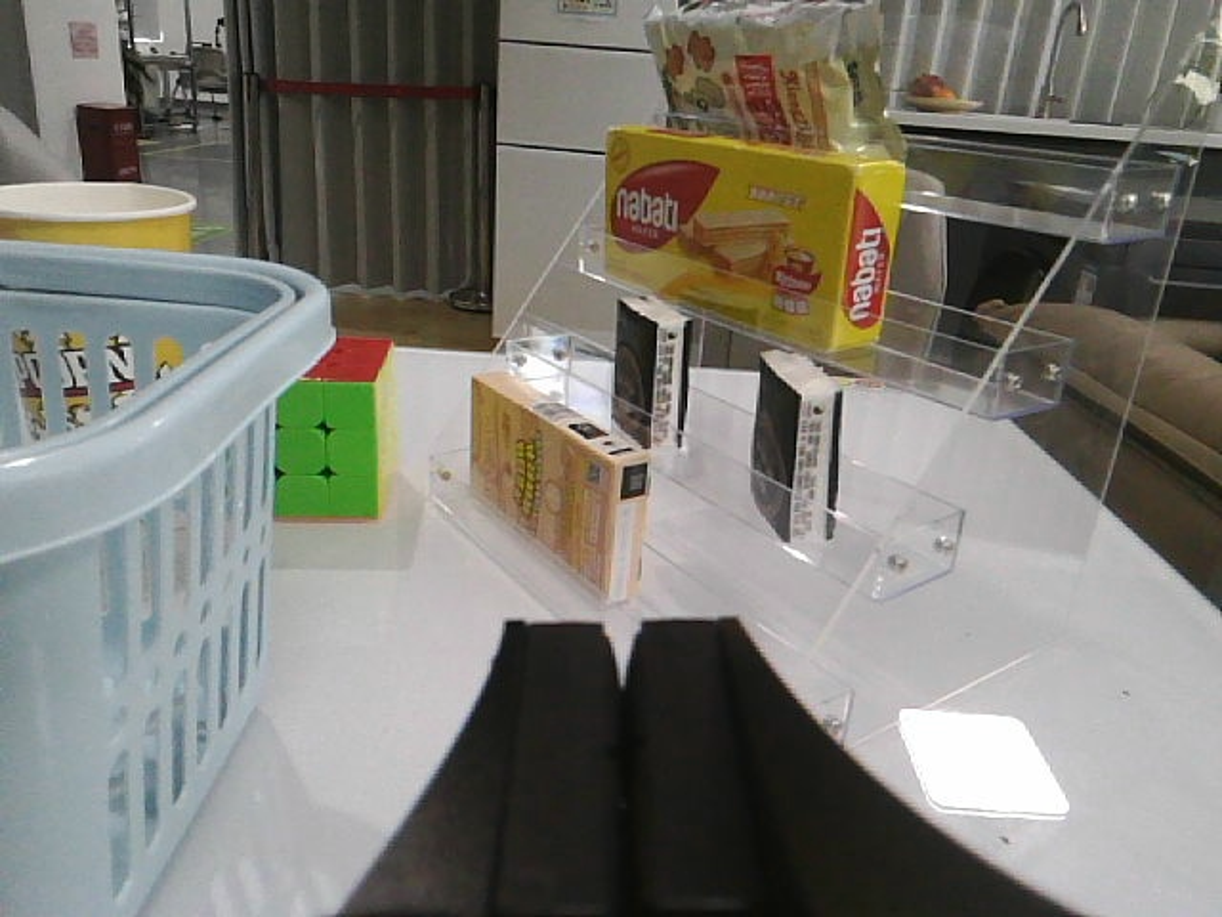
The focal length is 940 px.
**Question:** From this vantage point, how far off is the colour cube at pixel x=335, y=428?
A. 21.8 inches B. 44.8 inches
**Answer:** A. 21.8 inches

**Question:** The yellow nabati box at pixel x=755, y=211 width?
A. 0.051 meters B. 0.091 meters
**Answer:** B. 0.091 meters

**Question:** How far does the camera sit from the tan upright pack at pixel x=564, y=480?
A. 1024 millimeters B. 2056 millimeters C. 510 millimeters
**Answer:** C. 510 millimeters

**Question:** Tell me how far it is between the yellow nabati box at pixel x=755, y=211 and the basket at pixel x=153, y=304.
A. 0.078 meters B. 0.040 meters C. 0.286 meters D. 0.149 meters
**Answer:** C. 0.286 meters

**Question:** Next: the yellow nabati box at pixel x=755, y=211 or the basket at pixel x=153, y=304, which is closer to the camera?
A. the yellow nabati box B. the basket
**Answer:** B. the basket

